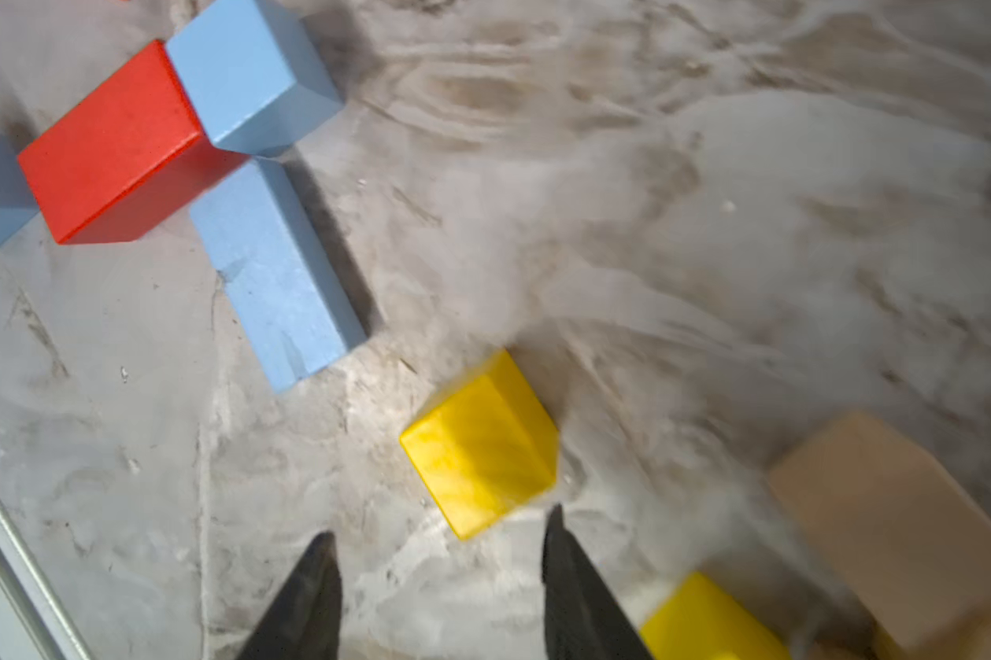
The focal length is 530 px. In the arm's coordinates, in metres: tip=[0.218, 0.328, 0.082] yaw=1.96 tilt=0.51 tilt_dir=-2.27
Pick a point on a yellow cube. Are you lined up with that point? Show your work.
Yellow cube: at (480, 444)
Going straight down, the gripper lands at: (483, 481)
Gap right in the image ≈ -0.001 m
Gap up in the image ≈ 0.008 m
Image right, in the arm's axes = (cos(yaw), sin(yaw)) = (cos(1.96), sin(1.96)) = (-0.379, 0.925)
Image up, in the arm's axes = (-sin(yaw), cos(yaw)) = (-0.925, -0.379)
Move = gap right * image right + gap up * image up = -0.001 * (-0.379, 0.925) + 0.008 * (-0.925, -0.379) = (-0.007, -0.004) m
New position = tip + move = (0.218, 0.328) + (-0.007, -0.004) = (0.211, 0.324) m
Distance to move = sqrt((-0.007)^2 + (-0.004)^2) = 0.008 m
Lined up (within 0.02 m)? 0.008 < 0.02, so yes
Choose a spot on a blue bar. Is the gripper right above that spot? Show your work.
Blue bar: at (287, 315)
Going straight down, the gripper lands at: (483, 481)
Gap right in the image ≈ -0.061 m
Gap up in the image ≈ 0.034 m
Image right, in the arm's axes = (cos(yaw), sin(yaw)) = (cos(1.96), sin(1.96)) = (-0.379, 0.925)
Image up, in the arm's axes = (-sin(yaw), cos(yaw)) = (-0.925, -0.379)
Move = gap right * image right + gap up * image up = -0.061 * (-0.379, 0.925) + 0.034 * (-0.925, -0.379) = (-0.008, -0.069) m
New position = tip + move = (0.218, 0.328) + (-0.008, -0.069) = (0.210, 0.259) m
Distance to move = sqrt((-0.008)^2 + (-0.069)^2) = 0.069 m
Lined up (within 0.02 m)? 0.069 >= 0.02, so no
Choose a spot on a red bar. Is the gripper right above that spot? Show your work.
Red bar: at (122, 145)
Going straight down, the gripper lands at: (483, 481)
Gap right in the image ≈ -0.103 m
Gap up in the image ≈ 0.079 m
Image right, in the arm's axes = (cos(yaw), sin(yaw)) = (cos(1.96), sin(1.96)) = (-0.379, 0.925)
Image up, in the arm's axes = (-sin(yaw), cos(yaw)) = (-0.925, -0.379)
Move = gap right * image right + gap up * image up = -0.103 * (-0.379, 0.925) + 0.079 * (-0.925, -0.379) = (-0.034, -0.125) m
New position = tip + move = (0.218, 0.328) + (-0.034, -0.125) = (0.184, 0.203) m
Distance to move = sqrt((-0.034)^2 + (-0.125)^2) = 0.130 m
Lined up (within 0.02 m)? 0.130 >= 0.02, so no
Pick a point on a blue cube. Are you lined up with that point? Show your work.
Blue cube: at (252, 67)
Going straight down, the gripper lands at: (483, 481)
Gap right in the image ≈ -0.060 m
Gap up in the image ≈ 0.096 m
Image right, in the arm's axes = (cos(yaw), sin(yaw)) = (cos(1.96), sin(1.96)) = (-0.379, 0.925)
Image up, in the arm's axes = (-sin(yaw), cos(yaw)) = (-0.925, -0.379)
Move = gap right * image right + gap up * image up = -0.060 * (-0.379, 0.925) + 0.096 * (-0.925, -0.379) = (-0.066, -0.092) m
New position = tip + move = (0.218, 0.328) + (-0.066, -0.092) = (0.152, 0.236) m
Distance to move = sqrt((-0.066)^2 + (-0.092)^2) = 0.113 m
Lined up (within 0.02 m)? 0.113 >= 0.02, so no
